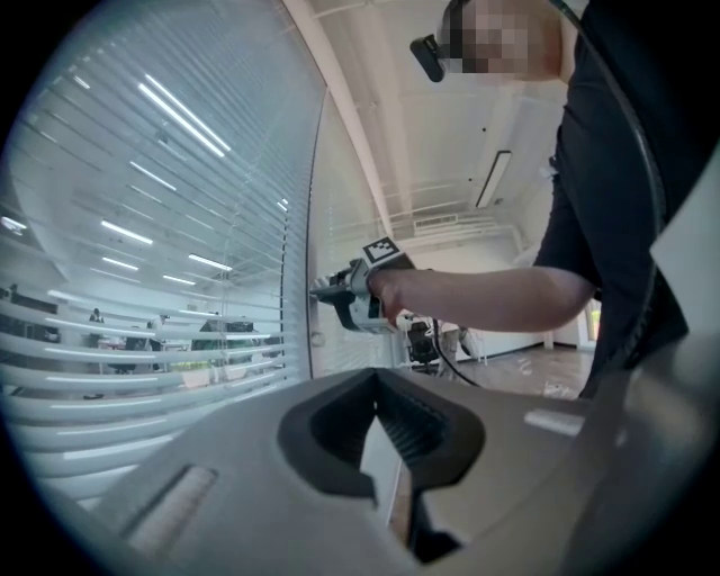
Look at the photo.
camera-to-spot at (287, 352) distance: 275 millimetres
range to the spot at (425, 349): 2633 millimetres
the spot at (285, 209) depth from viewpoint: 322 millimetres
Euclidean distance the spot at (225, 164) to the spot at (287, 352): 331 millimetres
the spot at (512, 210) depth from viewpoint: 2644 millimetres
shallower of the spot at (413, 188) and the spot at (225, 164): The spot at (225, 164)
depth reading for the spot at (297, 354): 292 millimetres
